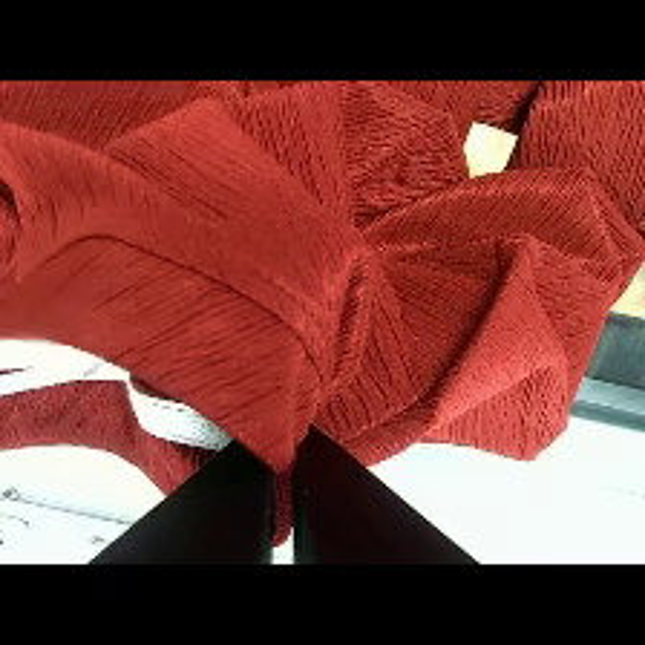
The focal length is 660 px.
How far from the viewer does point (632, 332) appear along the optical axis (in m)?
0.300

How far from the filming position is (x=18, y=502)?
1.284ft

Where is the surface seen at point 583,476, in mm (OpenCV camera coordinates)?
(158, 62, 344)

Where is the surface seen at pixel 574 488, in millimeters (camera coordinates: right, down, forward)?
(156, 69, 349)

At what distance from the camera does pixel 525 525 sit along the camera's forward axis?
364mm

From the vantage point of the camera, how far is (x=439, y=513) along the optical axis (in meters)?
0.363

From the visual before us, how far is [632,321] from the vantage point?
0.298m

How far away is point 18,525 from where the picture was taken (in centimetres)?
40.1

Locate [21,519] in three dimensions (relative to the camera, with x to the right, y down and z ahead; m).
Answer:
(-0.155, 0.098, 0.398)

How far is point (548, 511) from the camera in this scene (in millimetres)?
358

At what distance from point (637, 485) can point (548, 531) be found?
0.172 feet

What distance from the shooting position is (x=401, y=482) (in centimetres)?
35.2

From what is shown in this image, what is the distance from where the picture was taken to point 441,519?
366mm
